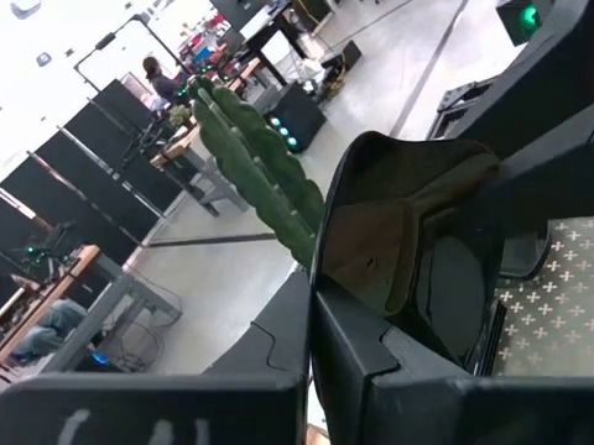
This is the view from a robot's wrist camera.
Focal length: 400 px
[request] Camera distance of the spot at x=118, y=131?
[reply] 4491 mm
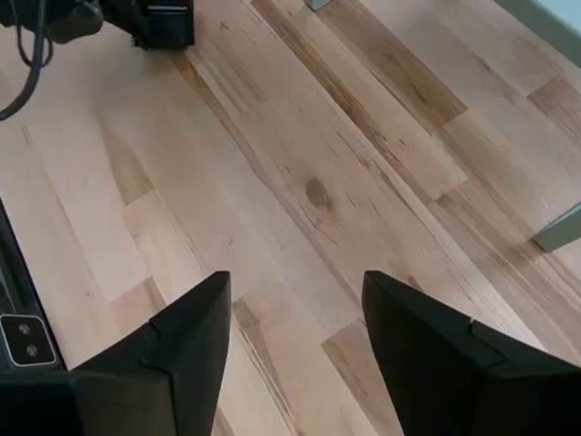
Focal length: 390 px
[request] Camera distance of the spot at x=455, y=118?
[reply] 348 mm
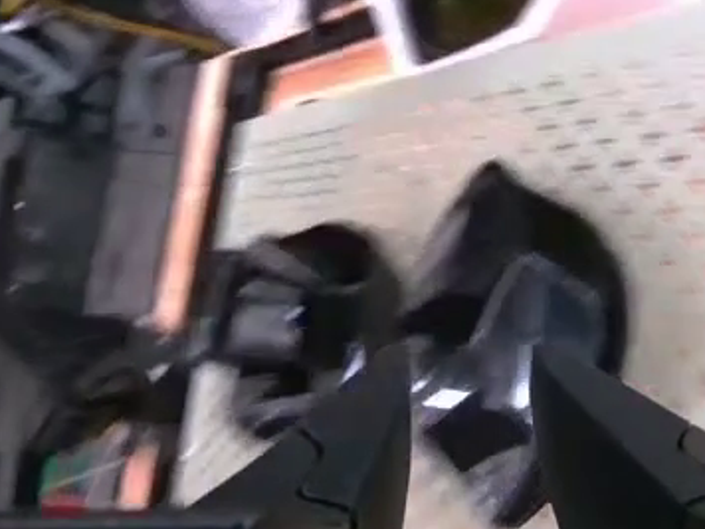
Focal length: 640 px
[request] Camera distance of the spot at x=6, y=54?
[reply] 2804 mm
